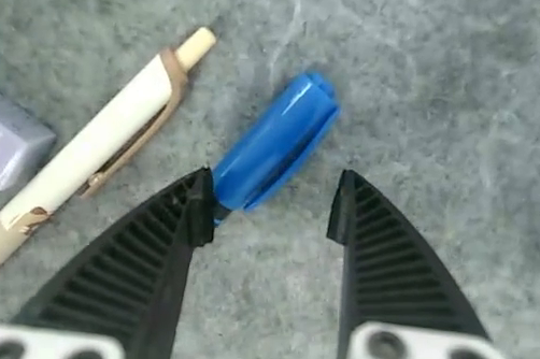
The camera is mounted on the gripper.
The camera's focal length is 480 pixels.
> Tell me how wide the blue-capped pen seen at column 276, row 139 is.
Best guess: 0.6 inches.
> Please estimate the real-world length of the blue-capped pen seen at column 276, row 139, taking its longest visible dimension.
That's around 1.7 inches.
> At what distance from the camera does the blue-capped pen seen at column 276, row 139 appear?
I'd estimate 4.8 inches.
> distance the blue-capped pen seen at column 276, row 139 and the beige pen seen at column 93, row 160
Roughly 2.0 inches.
